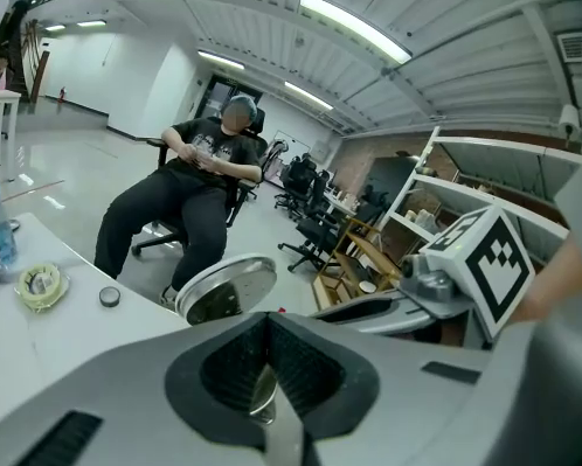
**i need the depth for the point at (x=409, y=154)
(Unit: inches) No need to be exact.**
76 in, roughly.

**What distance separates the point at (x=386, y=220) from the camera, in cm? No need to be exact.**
The point at (x=386, y=220) sits about 164 cm away.

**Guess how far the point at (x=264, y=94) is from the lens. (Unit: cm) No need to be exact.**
Its depth is about 414 cm.

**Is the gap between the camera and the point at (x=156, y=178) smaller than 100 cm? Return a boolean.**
true

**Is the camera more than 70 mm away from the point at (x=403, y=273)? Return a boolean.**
true

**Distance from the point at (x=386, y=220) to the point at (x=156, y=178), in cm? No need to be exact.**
Straight line: 184 cm.

